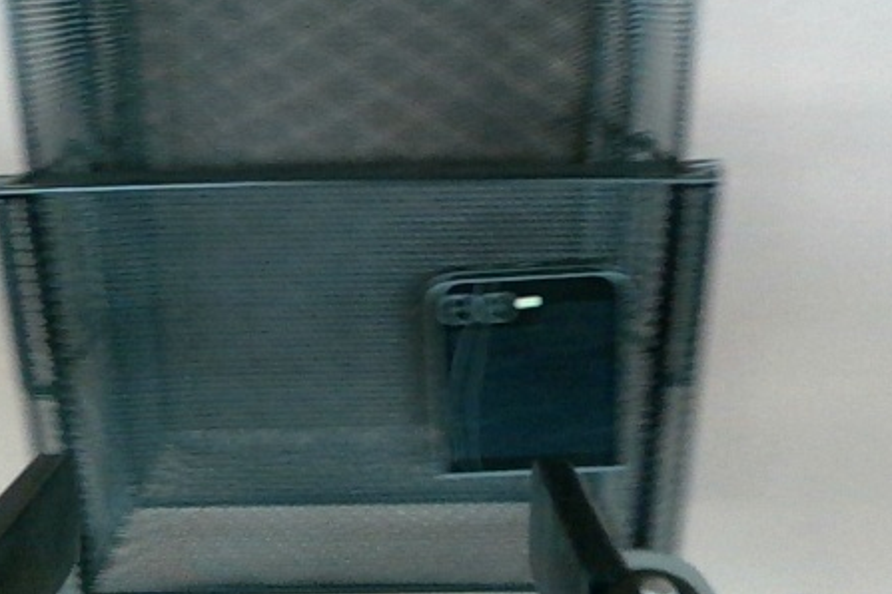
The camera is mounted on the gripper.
So is the flip phone at pixel <527, 371> left of the fingers, or right of them?
(A) left
(B) right
Answer: (B) right
How much further along its pointing direction must the tool tip go to reach the level of the flip phone at pixel <527, 371>?
(A) 13 centimeters
(B) 6 centimeters
Answer: (A) 13 centimeters
